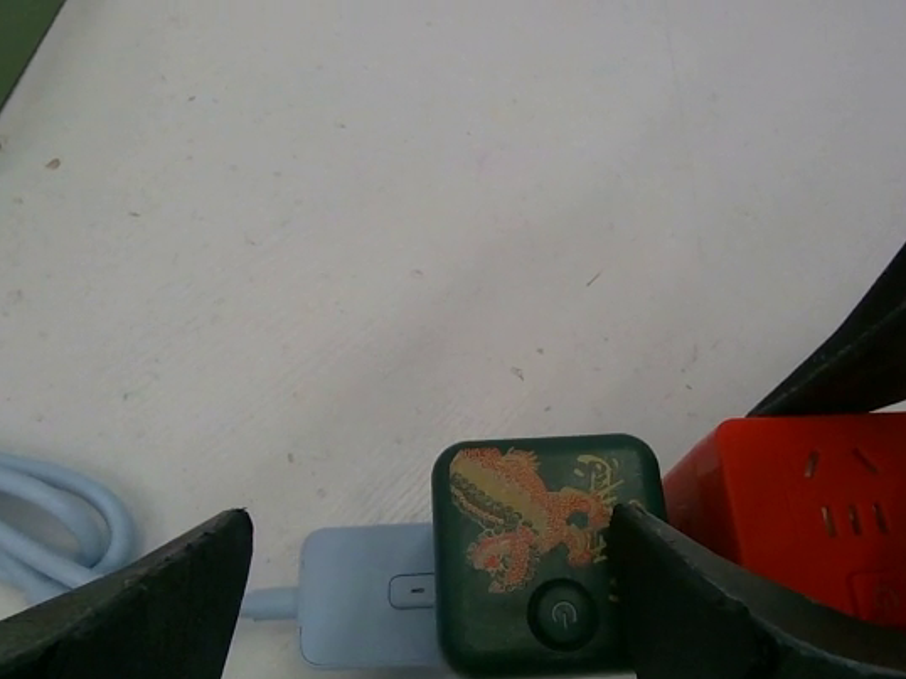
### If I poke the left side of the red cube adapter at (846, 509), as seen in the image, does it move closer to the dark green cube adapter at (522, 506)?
no

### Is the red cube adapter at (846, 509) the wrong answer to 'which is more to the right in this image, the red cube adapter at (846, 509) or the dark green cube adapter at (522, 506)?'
no

